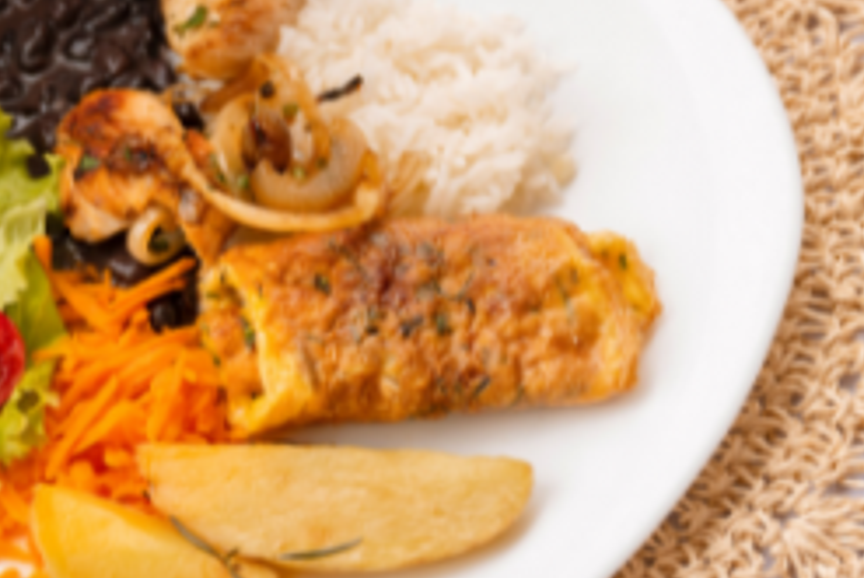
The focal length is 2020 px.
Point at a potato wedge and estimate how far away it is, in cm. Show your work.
Location: (337, 502)
Endpoints: (152, 492), (522, 509)
Apparent size = √((522 − 152)² + (509 − 492)²) = 370 px
Physical size ≈ 7.2 cm
Depth = focal length × physical size / apparent size = 2020 × 7.2 / 370 = 39.3 cm
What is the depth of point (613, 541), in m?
0.385
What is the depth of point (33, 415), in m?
0.415
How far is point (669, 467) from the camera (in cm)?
39.2
